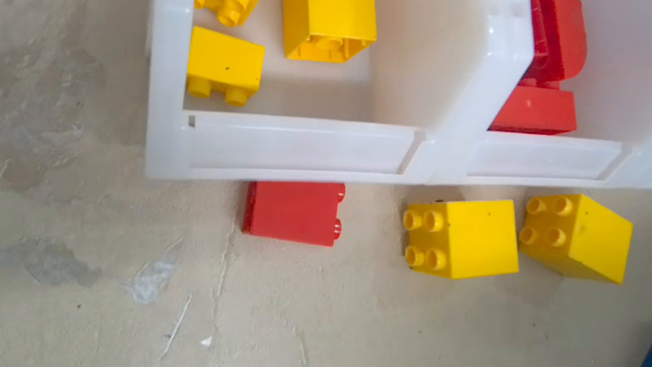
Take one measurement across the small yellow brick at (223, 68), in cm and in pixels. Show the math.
True size ≈ 2.2 cm
Edge pixels: (218, 90), (231, 37)
Apparent size = √((231 - 218)² + (90 - 37)²) = 55 px
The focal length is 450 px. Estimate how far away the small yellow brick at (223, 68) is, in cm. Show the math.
Distance from the camera = focal length · true size / apparent size = 450 · 2.2 / 55 = 18.0 cm
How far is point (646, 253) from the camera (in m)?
0.28
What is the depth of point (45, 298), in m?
0.17
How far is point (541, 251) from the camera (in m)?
0.23
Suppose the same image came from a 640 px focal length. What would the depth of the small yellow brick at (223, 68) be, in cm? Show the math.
Distance from the camera = focal length · true size / apparent size = 640 · 2.2 / 55 = 25.6 cm
